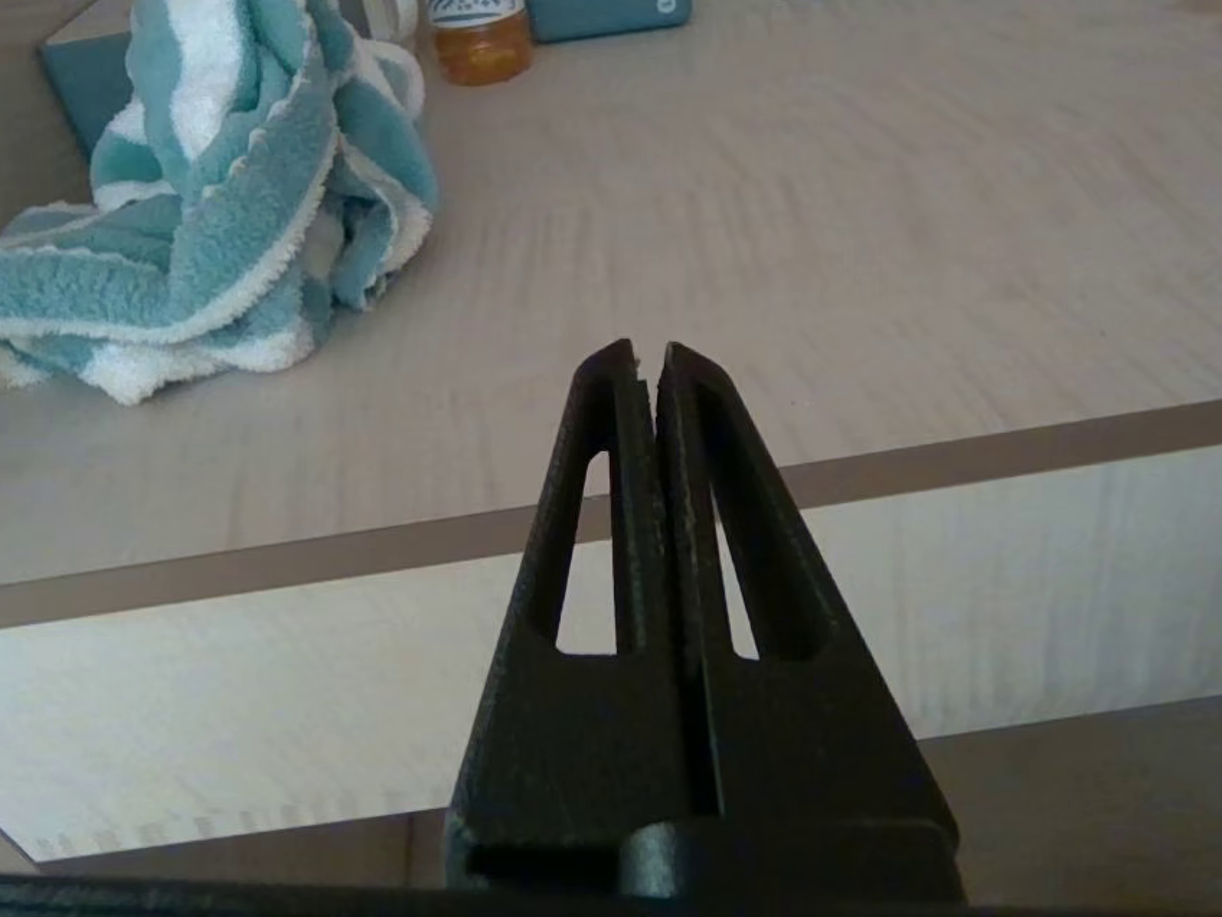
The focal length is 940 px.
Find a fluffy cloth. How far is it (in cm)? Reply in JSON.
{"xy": [255, 219], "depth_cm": 33.3}
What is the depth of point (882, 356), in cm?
34.1
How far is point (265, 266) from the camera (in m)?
0.34
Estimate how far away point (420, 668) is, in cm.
33.0
